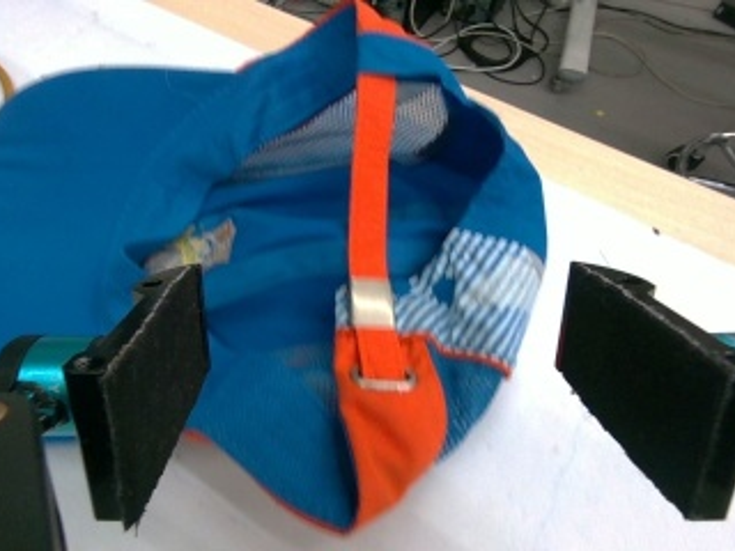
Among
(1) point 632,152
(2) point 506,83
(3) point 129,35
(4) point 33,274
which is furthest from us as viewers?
(2) point 506,83

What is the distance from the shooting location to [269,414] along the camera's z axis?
0.143 m

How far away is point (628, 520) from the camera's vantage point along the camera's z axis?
0.554 feet

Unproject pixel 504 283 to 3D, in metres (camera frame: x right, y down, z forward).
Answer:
(0.047, 0.003, 0.177)

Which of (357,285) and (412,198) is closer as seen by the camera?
(357,285)

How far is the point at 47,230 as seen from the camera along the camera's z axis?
0.198 m

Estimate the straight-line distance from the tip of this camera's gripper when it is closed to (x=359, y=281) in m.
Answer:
0.067

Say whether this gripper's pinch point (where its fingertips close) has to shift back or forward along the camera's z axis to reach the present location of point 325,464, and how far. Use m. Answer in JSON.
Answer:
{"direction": "forward", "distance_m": 0.029}

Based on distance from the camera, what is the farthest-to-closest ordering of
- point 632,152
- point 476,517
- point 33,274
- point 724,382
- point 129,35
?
point 632,152 > point 129,35 > point 33,274 > point 476,517 > point 724,382

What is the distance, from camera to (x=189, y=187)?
214 mm

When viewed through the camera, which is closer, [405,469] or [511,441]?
[405,469]

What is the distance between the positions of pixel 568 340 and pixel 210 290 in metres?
0.127

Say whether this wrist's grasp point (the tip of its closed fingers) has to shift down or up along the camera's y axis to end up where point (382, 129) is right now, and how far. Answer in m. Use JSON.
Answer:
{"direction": "up", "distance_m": 0.061}

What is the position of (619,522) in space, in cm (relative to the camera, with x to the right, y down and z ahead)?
(8.1, 8.0, 16.8)

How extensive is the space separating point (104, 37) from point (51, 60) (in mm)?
34

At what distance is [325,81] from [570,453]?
18.0cm

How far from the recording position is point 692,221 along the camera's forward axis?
272 millimetres

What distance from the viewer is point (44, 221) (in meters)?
0.198

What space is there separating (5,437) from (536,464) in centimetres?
16.4

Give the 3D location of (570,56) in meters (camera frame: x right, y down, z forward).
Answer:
(0.534, -0.580, 1.354)

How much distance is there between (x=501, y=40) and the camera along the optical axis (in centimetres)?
147.4

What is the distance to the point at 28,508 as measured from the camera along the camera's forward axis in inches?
1.71

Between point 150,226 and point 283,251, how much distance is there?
2.49 inches

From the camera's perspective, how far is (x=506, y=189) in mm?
192

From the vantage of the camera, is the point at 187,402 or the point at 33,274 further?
the point at 33,274

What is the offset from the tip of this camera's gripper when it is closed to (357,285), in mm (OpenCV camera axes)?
(-4, -3, 65)

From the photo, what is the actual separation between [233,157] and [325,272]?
0.069 metres
